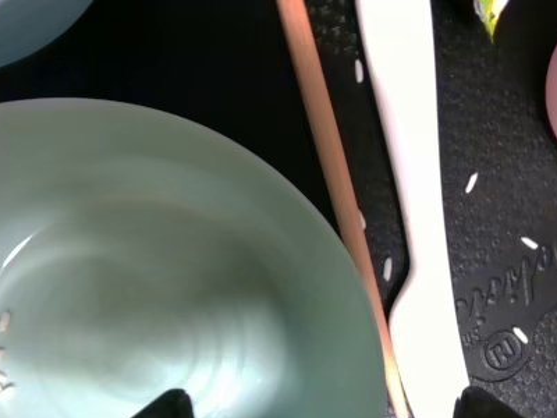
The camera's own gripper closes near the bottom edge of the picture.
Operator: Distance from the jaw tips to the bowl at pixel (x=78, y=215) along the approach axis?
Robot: 2.8 cm.
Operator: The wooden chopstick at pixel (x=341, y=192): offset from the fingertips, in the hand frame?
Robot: Right 0.6 cm, then up 2.8 cm, then forward 6.0 cm.
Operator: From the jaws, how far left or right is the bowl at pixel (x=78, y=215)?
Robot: Left 5.7 cm.
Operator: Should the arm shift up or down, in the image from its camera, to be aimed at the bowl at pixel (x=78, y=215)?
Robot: Up.
